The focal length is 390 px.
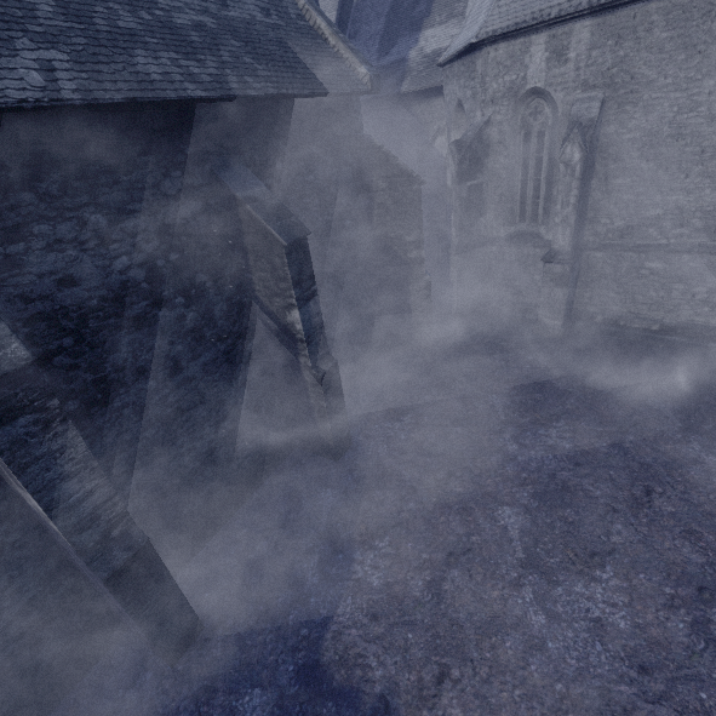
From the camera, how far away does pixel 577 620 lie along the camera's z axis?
5365mm

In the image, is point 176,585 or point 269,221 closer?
point 176,585

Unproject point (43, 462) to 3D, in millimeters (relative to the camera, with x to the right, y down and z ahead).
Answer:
(-3171, 1047, 3814)

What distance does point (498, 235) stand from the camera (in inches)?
496

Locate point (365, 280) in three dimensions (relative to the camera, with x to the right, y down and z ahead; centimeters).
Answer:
(19, -214, 1068)

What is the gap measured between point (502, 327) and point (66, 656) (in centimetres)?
1244

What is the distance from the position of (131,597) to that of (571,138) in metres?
12.1

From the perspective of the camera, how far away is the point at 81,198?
460cm

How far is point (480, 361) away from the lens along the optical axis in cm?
1110

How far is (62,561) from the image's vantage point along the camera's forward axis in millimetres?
5034

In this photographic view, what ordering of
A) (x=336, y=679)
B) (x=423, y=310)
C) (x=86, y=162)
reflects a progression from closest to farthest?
(x=86, y=162), (x=336, y=679), (x=423, y=310)

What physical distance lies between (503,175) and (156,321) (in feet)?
35.0

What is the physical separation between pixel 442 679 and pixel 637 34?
502 inches

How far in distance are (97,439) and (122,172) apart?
357 centimetres

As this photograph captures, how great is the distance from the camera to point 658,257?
10.1m

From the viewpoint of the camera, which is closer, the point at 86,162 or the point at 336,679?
the point at 86,162

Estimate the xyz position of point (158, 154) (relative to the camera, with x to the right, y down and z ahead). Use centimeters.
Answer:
(-280, -285, 532)

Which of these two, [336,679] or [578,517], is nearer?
[336,679]

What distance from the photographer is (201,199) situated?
600 cm

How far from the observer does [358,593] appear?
6048 millimetres

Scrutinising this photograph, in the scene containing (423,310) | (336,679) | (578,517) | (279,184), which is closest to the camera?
(336,679)

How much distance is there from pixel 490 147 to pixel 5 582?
13.9m

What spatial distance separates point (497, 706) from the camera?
15.4 feet
